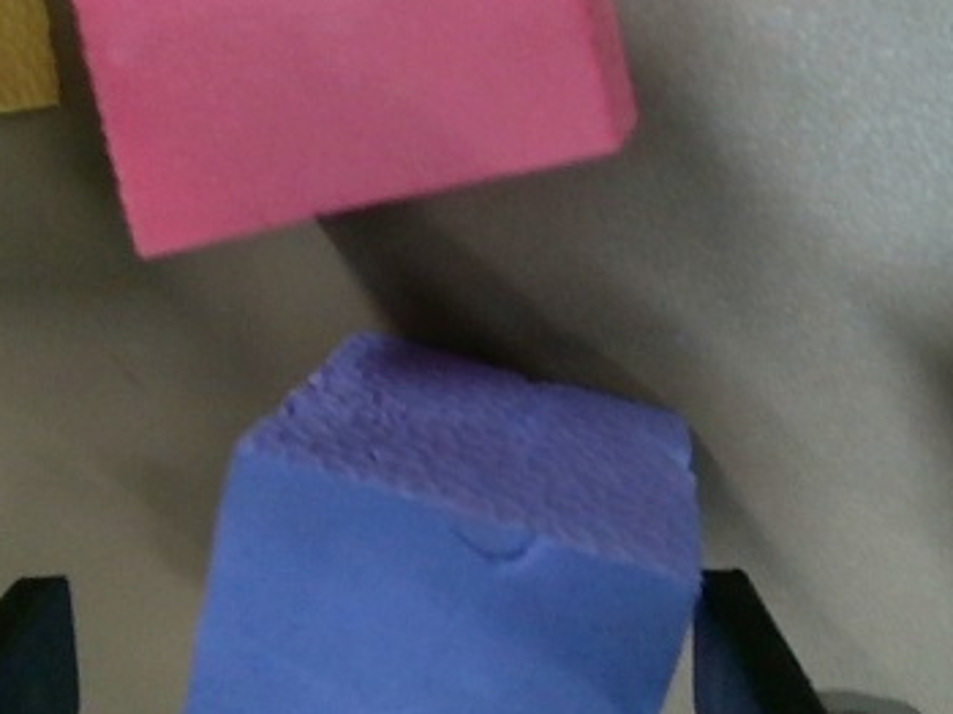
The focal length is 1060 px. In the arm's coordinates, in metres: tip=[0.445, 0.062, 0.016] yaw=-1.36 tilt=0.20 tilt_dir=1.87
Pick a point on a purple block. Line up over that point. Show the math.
Purple block: pixel (437, 639)
Where the gripper would land: (386, 587)
Offset right in the image ≈ 0.017 m
Offset up in the image ≈ 0.016 m (measured in the arm's xy plane; from this camera angle, the point appears below the landing spot)
Image right, in the arm's axes = (cos(yaw), sin(yaw)) = (cos(-1.36), sin(-1.36)) = (0.209, -0.978)
Image up, in the arm's axes = (-sin(yaw), cos(yaw)) = (0.978, 0.209)
Move = offset right * image right + offset up * image up = 0.017 * (0.209, -0.978) + 0.016 * (0.978, 0.209) = (0.019, -0.013) m
Goal = tip + move = (0.445, 0.062) + (0.019, -0.013) = (0.464, 0.049) m
Distance to move = sqrt(0.019^2 + (-0.013)^2) = 0.023 m
Lined up already (within 0.02 m)? 0.023 >= 0.02, so no
